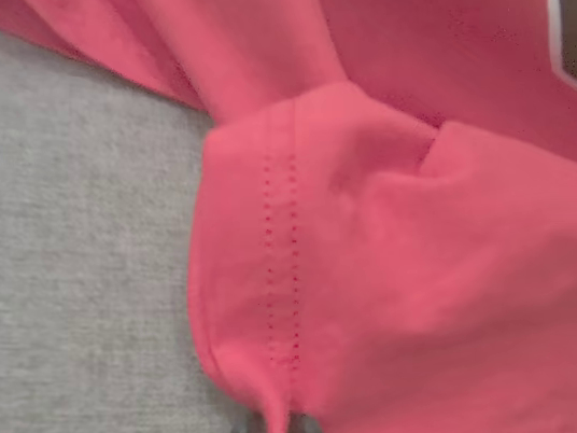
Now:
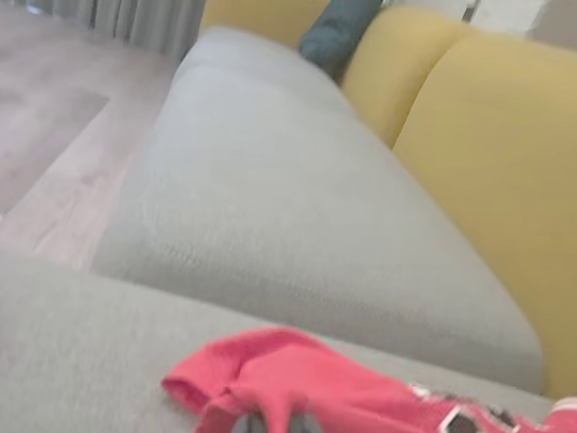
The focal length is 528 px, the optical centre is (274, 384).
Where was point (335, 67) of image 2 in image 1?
out of view
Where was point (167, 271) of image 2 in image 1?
out of view
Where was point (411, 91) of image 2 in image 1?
out of view
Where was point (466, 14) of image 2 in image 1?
out of view
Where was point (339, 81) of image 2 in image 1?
out of view
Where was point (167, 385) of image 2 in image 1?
out of view
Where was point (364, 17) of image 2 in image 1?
out of view
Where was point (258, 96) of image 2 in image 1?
out of view
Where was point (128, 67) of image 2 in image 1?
out of view
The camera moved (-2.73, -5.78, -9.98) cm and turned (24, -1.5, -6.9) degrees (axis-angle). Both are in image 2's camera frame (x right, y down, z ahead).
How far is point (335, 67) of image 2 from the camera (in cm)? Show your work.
Same point in image 1: out of view, so can't triangulate
Depth: about 211.7 cm
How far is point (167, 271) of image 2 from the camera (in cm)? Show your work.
Same point in image 1: out of view, so can't triangulate
Depth: about 52.8 cm
